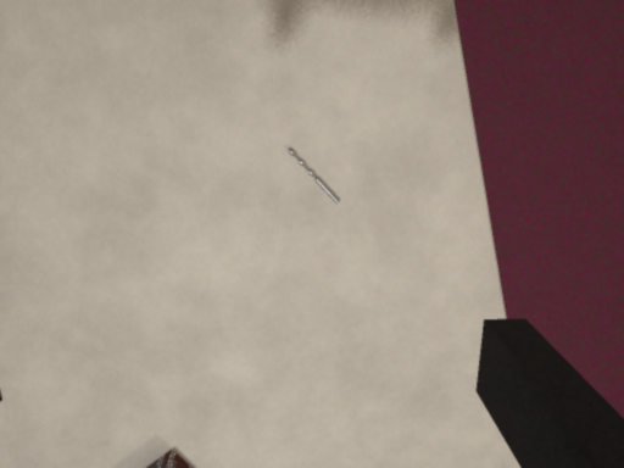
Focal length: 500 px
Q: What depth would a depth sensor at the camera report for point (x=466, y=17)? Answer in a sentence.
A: In camera coordinates, point (x=466, y=17) has a depth of 1046 millimetres.
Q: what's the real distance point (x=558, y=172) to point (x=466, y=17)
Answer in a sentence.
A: Point (x=466, y=17) lies at a distance from point (x=558, y=172) of about 406 millimetres.
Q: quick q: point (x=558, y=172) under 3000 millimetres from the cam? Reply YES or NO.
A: YES.
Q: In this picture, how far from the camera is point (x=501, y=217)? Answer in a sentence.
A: The picture puts point (x=501, y=217) at a depth of 1167 millimetres.
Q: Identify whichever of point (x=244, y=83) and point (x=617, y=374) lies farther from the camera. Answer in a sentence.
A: Between point (x=617, y=374) and point (x=244, y=83), the one that lies farther from the camera is point (x=617, y=374).
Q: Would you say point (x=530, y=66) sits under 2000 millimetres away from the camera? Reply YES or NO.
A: YES.
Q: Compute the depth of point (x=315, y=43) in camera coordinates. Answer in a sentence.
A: Relative to the camera, point (x=315, y=43) sits at a depth of 358 millimetres.
